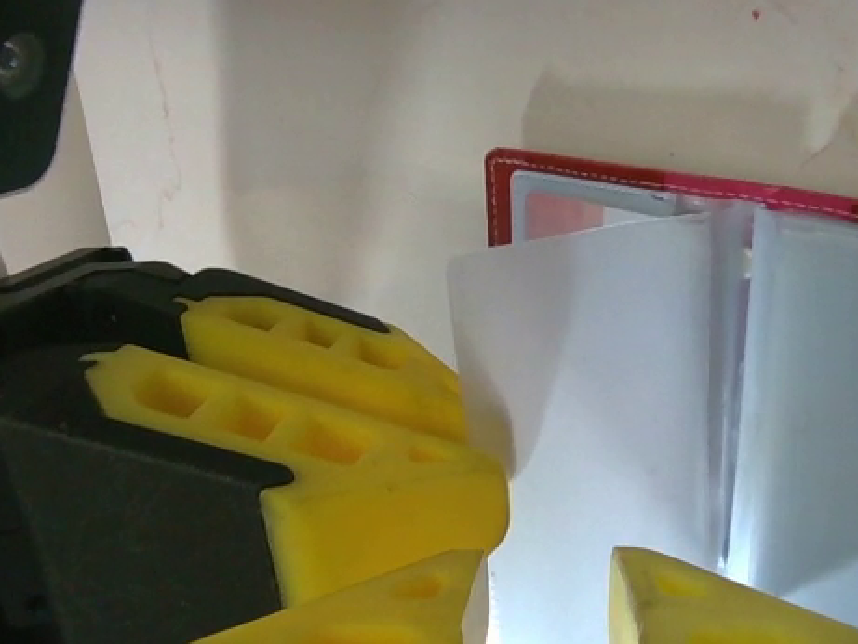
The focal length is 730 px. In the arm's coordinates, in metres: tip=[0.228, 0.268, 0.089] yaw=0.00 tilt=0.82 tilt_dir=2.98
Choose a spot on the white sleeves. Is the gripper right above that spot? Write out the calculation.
White sleeves: at (600, 380)
Going straight down, the gripper lands at: (816, 417)
Error right in the image ≈ -0.029 m
Error up in the image ≈ 0.006 m
Image right, in the arm's axes = (cos(yaw), sin(yaw)) = (cos(0.00), sin(0.00)) = (1.000, 0.000)
Image up, in the arm's axes = (-sin(yaw), cos(yaw)) = (0.000, 1.000)
Move = error right * image right + error up * image up = -0.029 * (1.000, 0.000) + 0.006 * (0.000, 1.000) = (-0.029, 0.006) m
Target = tip + move = (0.228, 0.268) + (-0.029, 0.006) = (0.199, 0.274) m
Length of the move = sqrt((-0.029)^2 + 0.006^2) = 0.030 m
Lined up (within 0.02 m)? 0.030 >= 0.02, so no
